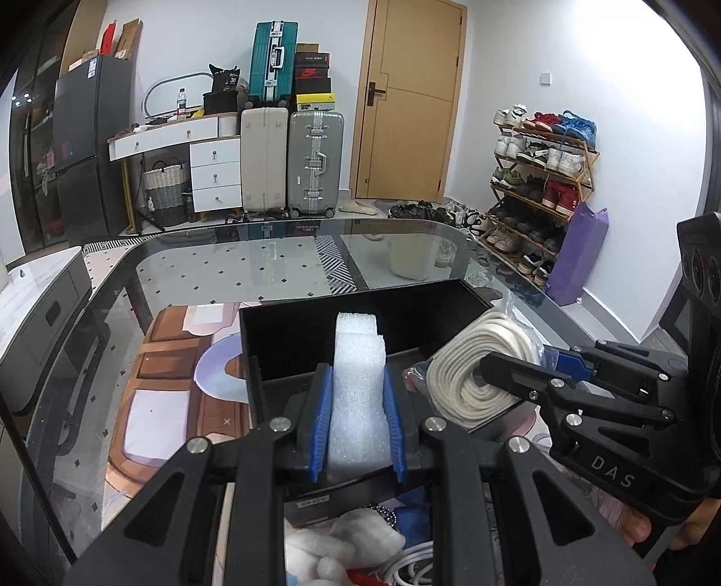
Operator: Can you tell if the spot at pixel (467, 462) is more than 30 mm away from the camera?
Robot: Yes.
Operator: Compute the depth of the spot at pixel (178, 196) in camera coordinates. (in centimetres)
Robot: 150.0 cm.
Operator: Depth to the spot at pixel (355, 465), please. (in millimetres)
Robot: 91 mm.
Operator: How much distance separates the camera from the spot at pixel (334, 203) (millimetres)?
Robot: 1802 mm.
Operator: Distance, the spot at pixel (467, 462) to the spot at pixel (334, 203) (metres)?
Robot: 1.885 m.
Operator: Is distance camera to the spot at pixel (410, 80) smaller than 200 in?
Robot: Yes.
